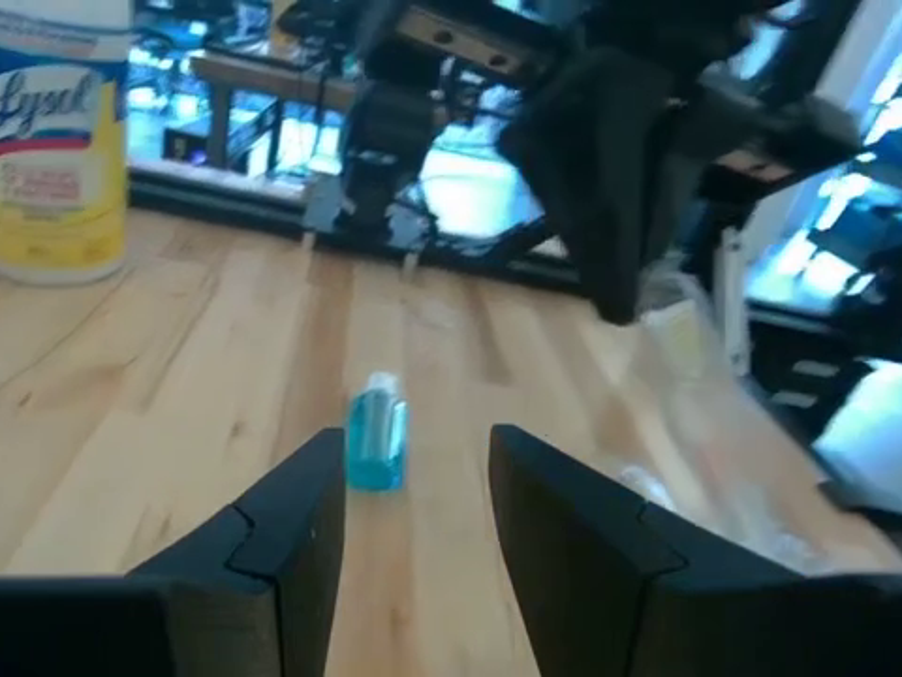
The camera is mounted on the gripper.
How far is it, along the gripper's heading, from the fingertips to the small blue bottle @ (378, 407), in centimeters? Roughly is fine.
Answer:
approximately 24 centimeters
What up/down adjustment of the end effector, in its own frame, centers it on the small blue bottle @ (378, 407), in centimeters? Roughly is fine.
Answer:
11 centimeters down
